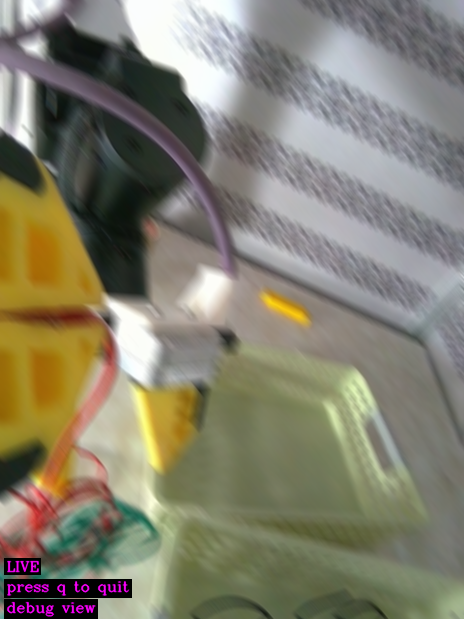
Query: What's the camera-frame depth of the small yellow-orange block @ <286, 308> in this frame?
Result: 71.9 centimetres.
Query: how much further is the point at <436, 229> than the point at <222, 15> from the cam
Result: 13.2 centimetres.
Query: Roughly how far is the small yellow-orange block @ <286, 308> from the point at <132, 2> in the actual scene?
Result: 59.6 centimetres.
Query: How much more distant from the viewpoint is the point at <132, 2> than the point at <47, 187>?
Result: 58.0 centimetres.
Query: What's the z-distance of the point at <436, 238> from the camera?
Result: 77.6 centimetres.
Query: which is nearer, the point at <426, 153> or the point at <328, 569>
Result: The point at <328, 569>.
